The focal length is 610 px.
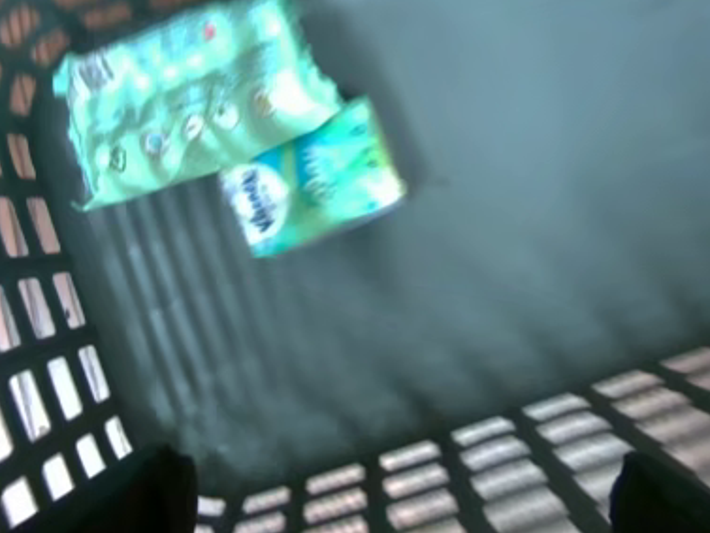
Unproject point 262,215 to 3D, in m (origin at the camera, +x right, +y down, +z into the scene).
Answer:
(-0.041, -0.023, 0.281)

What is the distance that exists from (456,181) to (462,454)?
0.429ft

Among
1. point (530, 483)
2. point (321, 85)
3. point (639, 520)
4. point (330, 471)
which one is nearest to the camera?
point (639, 520)

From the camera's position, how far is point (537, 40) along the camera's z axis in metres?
0.30

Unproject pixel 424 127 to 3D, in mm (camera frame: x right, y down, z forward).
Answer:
(35, -69, 302)

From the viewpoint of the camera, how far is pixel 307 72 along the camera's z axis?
0.843 feet

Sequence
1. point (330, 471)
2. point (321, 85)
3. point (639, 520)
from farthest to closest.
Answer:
point (330, 471) > point (321, 85) > point (639, 520)

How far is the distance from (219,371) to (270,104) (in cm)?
13.5

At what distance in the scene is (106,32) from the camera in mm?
288

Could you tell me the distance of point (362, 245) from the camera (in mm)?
307

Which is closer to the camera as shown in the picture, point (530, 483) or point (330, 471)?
point (530, 483)

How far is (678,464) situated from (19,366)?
0.25 m

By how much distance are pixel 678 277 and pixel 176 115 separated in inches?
10.01

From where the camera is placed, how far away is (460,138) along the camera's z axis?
0.992 feet

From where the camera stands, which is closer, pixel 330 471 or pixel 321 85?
pixel 321 85

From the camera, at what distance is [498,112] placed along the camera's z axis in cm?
30.1

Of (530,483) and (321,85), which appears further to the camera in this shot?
(321,85)

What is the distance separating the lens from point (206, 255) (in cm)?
30.9

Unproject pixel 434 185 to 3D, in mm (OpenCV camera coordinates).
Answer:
(40, -40, 304)

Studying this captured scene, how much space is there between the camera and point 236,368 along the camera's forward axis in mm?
311

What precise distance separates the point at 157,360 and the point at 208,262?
55 mm

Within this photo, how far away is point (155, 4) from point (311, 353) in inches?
6.96

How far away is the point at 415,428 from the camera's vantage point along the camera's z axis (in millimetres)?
304
